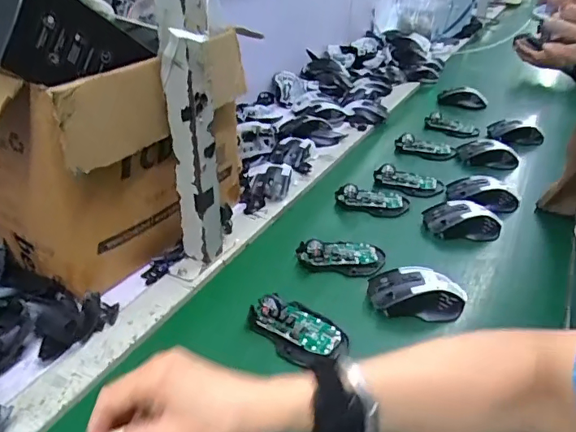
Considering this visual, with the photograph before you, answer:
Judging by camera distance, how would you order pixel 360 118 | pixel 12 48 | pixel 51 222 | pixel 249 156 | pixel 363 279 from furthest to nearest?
pixel 360 118
pixel 249 156
pixel 363 279
pixel 51 222
pixel 12 48

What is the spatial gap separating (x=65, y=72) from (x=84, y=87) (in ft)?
0.069

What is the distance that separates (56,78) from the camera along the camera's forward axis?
1.537ft

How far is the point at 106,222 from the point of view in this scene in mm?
570

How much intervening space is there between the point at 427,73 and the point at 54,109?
1.168 metres

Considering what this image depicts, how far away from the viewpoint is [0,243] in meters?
0.631

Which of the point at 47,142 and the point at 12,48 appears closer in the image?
the point at 12,48

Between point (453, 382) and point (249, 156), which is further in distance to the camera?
point (249, 156)

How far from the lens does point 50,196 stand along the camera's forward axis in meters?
0.517

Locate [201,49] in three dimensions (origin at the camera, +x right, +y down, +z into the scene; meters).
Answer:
(-0.089, -0.172, 0.518)

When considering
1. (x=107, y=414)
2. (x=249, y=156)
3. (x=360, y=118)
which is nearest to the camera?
(x=107, y=414)

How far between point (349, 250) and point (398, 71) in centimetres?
90.0

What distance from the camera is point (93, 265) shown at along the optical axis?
1.902ft

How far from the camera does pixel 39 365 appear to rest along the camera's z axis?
509mm

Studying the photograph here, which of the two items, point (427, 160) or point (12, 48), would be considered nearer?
point (12, 48)

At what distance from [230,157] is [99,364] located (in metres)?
0.348

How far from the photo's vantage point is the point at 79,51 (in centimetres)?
48.5

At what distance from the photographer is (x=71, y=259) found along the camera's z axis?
56.5 centimetres

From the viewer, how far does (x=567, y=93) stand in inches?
55.16

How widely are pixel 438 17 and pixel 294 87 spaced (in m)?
0.821

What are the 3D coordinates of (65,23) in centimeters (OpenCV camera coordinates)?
(-20.6, -17.8, 46.5)

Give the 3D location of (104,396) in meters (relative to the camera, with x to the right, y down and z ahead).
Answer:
(-0.122, 0.120, 0.335)

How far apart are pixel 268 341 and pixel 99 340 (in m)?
0.182
